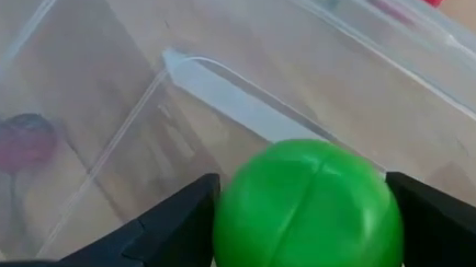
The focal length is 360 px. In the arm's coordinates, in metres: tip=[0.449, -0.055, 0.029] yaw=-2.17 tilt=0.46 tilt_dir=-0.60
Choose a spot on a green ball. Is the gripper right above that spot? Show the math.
Green ball: at (307, 230)
Spot straight below the gripper: (305, 188)
Error right in the picture ≈ -0.003 m
Error up in the picture ≈ -0.007 m
Picture right, in the arm's axes = (cos(yaw), sin(yaw)) = (cos(-2.17), sin(-2.17)) = (-0.564, -0.826)
Picture up, in the arm's axes = (-sin(yaw), cos(yaw)) = (0.826, -0.564)
Move = error right × picture right + error up × picture up = -0.003 × (-0.564, -0.826) + (-0.007) × (0.826, -0.564) = (-0.004, 0.006) m
Target = tip + move = (0.449, -0.055) + (-0.004, 0.006) = (0.445, -0.049) m
Length of the move = √((-0.004)² + 0.006²) = 0.007 m
Lined up (within 0.02 m)? 0.007 < 0.02, so yes
